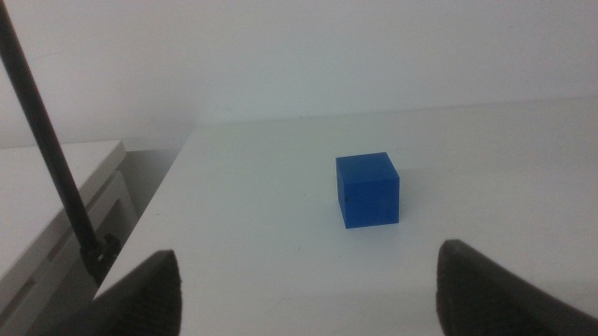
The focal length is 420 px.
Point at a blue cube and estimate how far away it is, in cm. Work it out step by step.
Position in the image: (366, 173)
Edge pixels: (365, 155), (373, 225)
Apparent size = √((373 − 365)² + (225 − 155)²) = 70 px
Real size ≈ 6.7 cm
Depth = focal length × real size ÷ apparent size = 420 × 6.7 ÷ 70 = 40.2 cm
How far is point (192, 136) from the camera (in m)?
0.639
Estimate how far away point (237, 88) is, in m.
0.630
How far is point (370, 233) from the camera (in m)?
0.391
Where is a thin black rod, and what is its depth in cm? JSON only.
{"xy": [13, 56], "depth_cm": 38.6}
